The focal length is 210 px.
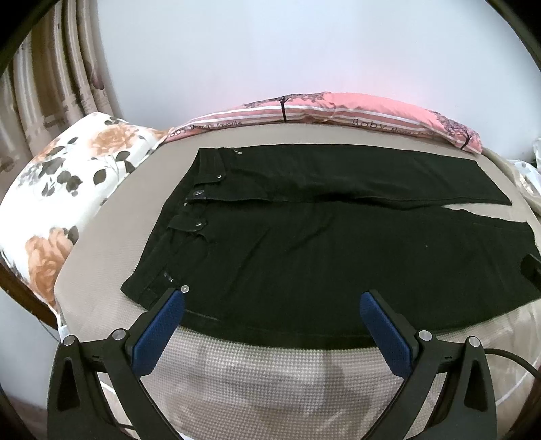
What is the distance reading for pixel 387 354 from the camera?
0.071 metres

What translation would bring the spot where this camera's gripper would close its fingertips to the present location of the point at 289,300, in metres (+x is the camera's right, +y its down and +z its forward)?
(0.019, 0.034, 0.062)

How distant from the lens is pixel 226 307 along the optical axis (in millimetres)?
190

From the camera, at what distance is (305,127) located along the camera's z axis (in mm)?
490

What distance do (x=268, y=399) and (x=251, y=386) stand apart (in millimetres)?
19

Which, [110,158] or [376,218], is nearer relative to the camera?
[376,218]

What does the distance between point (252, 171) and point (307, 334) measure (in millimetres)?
267

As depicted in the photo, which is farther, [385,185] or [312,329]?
[385,185]

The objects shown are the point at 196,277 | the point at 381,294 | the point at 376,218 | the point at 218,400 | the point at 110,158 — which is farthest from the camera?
the point at 110,158

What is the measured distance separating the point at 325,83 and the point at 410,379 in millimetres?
759

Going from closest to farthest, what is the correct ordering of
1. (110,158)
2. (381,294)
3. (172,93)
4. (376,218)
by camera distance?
(381,294) < (376,218) < (110,158) < (172,93)

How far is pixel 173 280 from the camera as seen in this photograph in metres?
0.213

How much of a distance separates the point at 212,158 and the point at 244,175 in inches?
4.19

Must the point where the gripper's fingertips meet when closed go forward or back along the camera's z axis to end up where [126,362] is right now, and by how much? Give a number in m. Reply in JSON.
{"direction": "back", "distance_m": 0.083}

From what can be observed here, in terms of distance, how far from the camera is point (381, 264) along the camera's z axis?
0.689 ft

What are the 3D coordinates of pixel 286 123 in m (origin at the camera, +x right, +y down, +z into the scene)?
(0.044, -0.289, 0.516)

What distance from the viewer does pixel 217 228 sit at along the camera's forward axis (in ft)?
0.860

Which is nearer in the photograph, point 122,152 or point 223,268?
point 223,268

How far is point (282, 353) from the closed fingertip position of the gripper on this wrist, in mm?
82

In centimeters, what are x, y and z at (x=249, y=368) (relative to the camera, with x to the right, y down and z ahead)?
(-1.9, 12.2, 15.1)

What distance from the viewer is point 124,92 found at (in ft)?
2.065

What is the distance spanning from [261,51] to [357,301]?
2.459ft

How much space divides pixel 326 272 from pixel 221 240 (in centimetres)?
12.9

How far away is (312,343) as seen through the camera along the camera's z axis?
0.531ft

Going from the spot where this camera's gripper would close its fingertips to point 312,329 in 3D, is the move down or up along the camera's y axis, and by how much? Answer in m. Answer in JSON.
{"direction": "down", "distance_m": 0.056}

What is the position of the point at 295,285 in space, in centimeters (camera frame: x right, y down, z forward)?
(2.5, 5.7, 20.3)

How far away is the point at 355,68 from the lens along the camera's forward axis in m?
0.489
